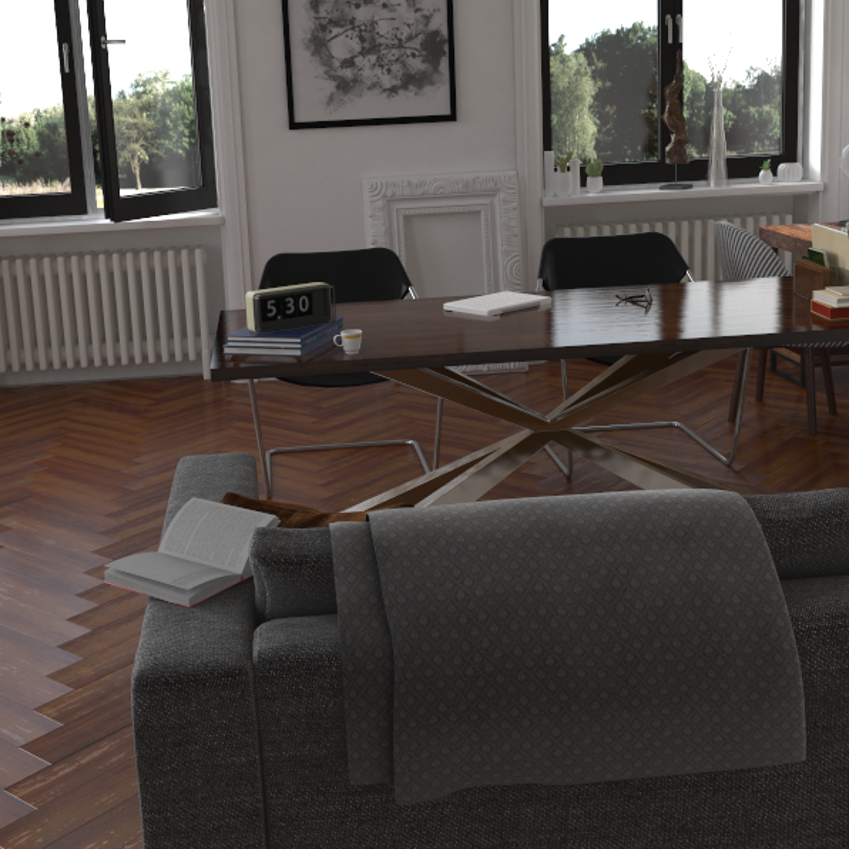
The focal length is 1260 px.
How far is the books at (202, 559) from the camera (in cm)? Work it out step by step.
Endpoints: (105, 579), (277, 518)
Actual span ≈ 34.8 cm
Span in pixels = √((277 − 105)² + (579 − 518)²) = 182 px
Depth = focal length × actual span ÷ span in pixels = 1260 × 34.8 ÷ 182 = 240.9 cm
